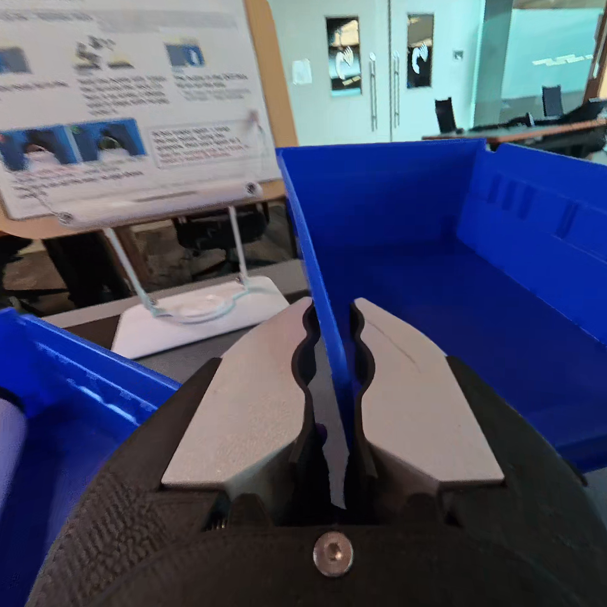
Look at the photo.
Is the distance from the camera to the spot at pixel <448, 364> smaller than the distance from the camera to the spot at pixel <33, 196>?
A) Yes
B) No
A)

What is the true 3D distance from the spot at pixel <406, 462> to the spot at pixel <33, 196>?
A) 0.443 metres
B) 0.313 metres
A)

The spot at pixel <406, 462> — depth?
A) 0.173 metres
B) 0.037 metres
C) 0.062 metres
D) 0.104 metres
C)

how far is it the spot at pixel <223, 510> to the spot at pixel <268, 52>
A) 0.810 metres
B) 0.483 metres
B)

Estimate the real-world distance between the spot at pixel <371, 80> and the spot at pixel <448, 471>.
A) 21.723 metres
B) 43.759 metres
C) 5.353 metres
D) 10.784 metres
C)

